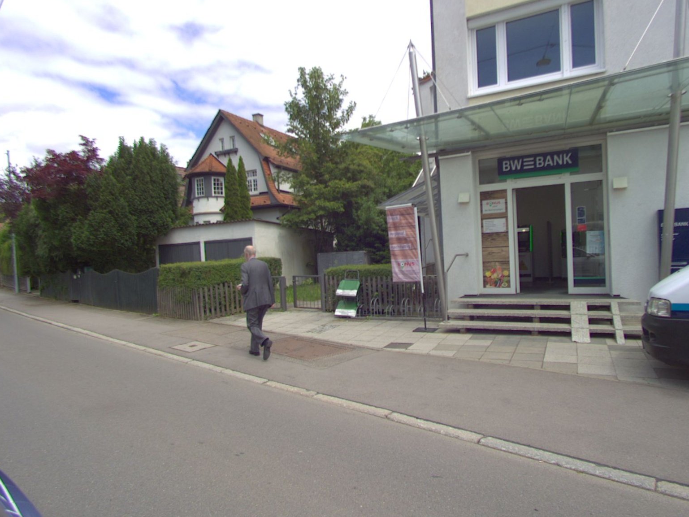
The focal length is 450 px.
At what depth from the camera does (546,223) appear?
514 inches

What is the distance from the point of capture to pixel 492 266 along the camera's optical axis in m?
9.39

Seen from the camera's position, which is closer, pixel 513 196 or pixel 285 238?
pixel 513 196

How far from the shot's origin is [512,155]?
907cm

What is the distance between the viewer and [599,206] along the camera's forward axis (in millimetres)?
9930

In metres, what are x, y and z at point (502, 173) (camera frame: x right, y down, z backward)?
(3.24, -1.69, -9.07)

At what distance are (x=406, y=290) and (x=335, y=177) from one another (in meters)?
9.27

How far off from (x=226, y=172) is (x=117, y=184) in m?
11.9

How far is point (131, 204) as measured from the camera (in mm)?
16981

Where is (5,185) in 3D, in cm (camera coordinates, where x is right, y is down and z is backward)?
(-1644, -345, -2216)

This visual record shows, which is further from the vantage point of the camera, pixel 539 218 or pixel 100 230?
pixel 100 230

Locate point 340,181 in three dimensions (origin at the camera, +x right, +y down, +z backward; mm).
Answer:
(-166, -2972, -17751)

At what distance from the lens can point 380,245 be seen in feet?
58.6

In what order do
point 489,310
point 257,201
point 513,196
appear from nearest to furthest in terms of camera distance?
point 489,310 < point 513,196 < point 257,201

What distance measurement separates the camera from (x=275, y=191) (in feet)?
87.4

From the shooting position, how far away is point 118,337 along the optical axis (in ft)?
31.2

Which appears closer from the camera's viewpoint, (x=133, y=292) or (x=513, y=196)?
(x=513, y=196)

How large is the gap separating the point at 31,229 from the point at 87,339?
42.4 ft

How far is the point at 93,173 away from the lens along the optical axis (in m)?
16.0

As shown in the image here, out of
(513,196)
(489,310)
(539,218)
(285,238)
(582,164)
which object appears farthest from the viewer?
(285,238)

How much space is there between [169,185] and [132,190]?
4.69 ft

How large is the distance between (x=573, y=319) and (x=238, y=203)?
19.2 metres

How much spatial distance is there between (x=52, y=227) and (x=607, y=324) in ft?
59.3
